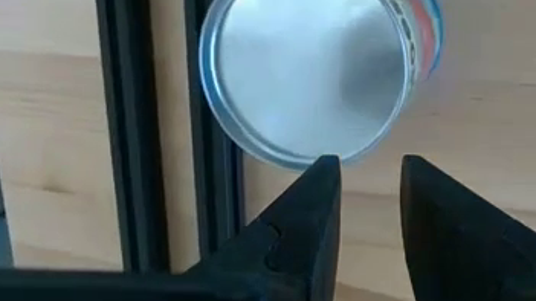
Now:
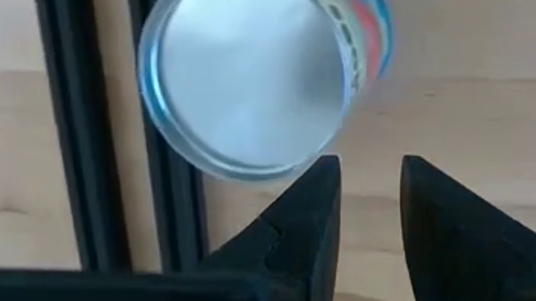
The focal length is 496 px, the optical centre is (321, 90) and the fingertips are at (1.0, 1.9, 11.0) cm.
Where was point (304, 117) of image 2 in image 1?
[358, 111]
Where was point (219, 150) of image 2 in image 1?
[270, 139]
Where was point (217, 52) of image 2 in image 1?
[276, 41]
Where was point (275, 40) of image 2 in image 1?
[333, 32]
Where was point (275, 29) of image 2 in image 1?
[333, 21]
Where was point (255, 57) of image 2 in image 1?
[313, 47]
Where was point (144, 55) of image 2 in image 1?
[203, 41]
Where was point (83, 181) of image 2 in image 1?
[128, 164]
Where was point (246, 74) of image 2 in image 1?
[303, 64]
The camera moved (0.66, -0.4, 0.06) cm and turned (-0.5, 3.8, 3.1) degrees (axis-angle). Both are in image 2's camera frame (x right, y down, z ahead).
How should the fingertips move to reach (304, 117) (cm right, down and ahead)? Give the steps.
Same point in image 1: (358, 111)
Lens distortion: small
Corrected for the turn = (358, 111) rotated by (0.5, -3.8, -3.1) degrees = (326, 105)
Parallax in x = 326 − 304 = 22 px
Pixels from centre = 326 − 321 = 5 px
Depth = (focal length × move right − pixels from centre × move ahead) ÷ parallax = (496 × 0.66 − 5 × 0.06) ÷ 22 = (327.36 − 0.3) ÷ 22 = 327.06 ÷ 22 = 14.9 cm
Right of the camera = (x − centre x) × depth ÷ focal length = (304 − 321) × 14.9 ÷ 496 = -0.5 cm
Down from the camera = (y − centre y) × depth ÷ focal length = (117 − 90) × 14.9 ÷ 496 = 0.8 cm
From the fingertips = (right, down, depth) − fingertips = (-0.5, 0.8, 14.9) − (1.0, 1.9, 11.0) = (-1.5, -1.1, 3.9) cm
Between the fingers? no
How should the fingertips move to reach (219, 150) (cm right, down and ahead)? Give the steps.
Same point in image 1: (270, 139)
Lens distortion: small
Corrected for the turn = (270, 139) rotated by (0.5, -3.8, -3.1) degrees = (239, 139)
Parallax in x = 239 − 219 = 20 px
Pixels from centre = 239 − 321 = -82 px
Depth = (focal length × move right − pixels from centre × move ahead) ÷ parallax = (496 × 0.66 − (-82) × 0.06) ÷ 20 = (327.36 − (-4.92)) ÷ 20 = 332.28 ÷ 20 = 16.6 cm
Right of the camera = (x − centre x) × depth ÷ focal length = (219 − 321) × 16.6 ÷ 496 = -3.4 cm
Down from the camera = (y − centre y) × depth ÷ focal length = (150 − 90) × 16.6 ÷ 496 = 2.0 cm
From the fingertips = (right, down, depth) − fingertips = (-3.4, 2.0, 16.6) − (1.0, 1.9, 11.0) = (-4.4, 0.1, 5.6) cm
Between the fingers? no
